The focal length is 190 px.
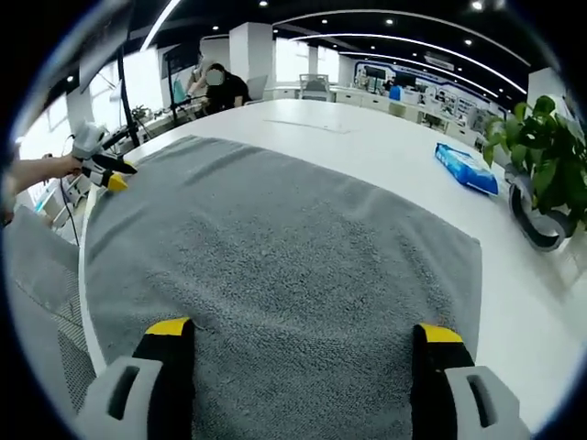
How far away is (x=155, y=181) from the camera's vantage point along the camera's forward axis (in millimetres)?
267

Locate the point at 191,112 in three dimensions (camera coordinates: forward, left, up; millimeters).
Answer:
(1556, 1205, 1334)

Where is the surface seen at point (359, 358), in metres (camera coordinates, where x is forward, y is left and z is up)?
(0.092, -0.034, -0.073)

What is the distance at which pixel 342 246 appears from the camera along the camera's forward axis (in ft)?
0.516

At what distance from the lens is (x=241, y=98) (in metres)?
1.673

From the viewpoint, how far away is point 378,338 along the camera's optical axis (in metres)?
0.095

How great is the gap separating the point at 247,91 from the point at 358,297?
92.68 inches

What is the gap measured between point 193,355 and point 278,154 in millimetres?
302

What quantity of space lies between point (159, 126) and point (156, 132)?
0.065m

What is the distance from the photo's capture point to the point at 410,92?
76.53 inches

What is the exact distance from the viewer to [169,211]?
0.652 ft

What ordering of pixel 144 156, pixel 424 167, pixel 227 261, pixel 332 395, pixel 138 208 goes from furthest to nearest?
pixel 144 156 > pixel 424 167 > pixel 138 208 > pixel 227 261 > pixel 332 395

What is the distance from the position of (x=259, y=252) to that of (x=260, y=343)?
0.073 metres

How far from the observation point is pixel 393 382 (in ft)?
0.243

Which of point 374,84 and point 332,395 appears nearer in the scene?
point 332,395

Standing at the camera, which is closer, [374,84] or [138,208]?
[138,208]

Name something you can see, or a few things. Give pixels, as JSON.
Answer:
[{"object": "blue packet", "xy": [466, 168]}, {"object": "potted plant", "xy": [546, 147]}]

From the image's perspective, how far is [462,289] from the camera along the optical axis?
120 millimetres
